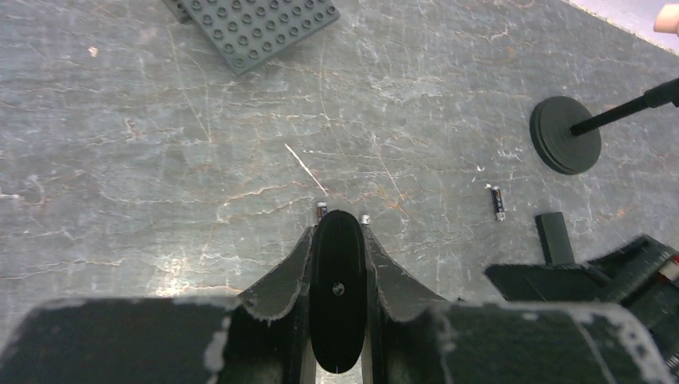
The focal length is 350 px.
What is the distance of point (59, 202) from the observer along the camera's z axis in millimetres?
292

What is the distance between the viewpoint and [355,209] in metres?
0.372

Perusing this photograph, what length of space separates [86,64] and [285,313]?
0.375 m

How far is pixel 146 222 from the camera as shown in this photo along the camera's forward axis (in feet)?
1.013

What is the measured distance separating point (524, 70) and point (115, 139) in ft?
1.713

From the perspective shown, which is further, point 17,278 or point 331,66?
point 331,66

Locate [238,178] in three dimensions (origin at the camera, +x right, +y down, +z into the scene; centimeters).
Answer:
(-10.6, -1.3, 34.2)

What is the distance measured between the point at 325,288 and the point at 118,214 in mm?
280

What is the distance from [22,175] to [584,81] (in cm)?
70.8

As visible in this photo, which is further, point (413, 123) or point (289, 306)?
point (413, 123)

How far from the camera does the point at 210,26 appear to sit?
316 mm

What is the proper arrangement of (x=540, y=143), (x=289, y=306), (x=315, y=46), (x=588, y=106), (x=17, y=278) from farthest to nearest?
(x=588, y=106) → (x=540, y=143) → (x=315, y=46) → (x=17, y=278) → (x=289, y=306)

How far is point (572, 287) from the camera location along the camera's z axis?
25.0 centimetres

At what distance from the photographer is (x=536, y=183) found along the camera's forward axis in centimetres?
45.6

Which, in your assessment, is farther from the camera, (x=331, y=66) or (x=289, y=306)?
(x=331, y=66)

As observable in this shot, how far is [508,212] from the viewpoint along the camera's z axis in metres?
0.433

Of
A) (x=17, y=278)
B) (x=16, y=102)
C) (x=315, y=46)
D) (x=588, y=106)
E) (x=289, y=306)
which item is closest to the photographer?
(x=289, y=306)

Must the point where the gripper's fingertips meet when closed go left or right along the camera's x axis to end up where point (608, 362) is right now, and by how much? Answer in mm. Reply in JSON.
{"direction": "right", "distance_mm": 26}

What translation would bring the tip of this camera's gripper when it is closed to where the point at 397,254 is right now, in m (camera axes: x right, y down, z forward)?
(0.059, 0.049, 0.226)

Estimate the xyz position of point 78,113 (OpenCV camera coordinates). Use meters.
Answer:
(-0.243, -0.072, 0.311)

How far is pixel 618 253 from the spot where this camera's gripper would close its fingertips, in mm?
197

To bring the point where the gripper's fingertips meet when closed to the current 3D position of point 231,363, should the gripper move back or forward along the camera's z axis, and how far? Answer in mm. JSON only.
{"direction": "back", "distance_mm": 110}

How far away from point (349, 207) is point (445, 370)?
0.335m

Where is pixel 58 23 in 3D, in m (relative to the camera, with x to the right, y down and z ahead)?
(-0.269, -0.159, 0.322)

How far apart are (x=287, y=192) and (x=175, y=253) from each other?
11.7 centimetres

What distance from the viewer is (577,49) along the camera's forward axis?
1.779ft

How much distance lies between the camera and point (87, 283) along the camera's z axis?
0.286 meters
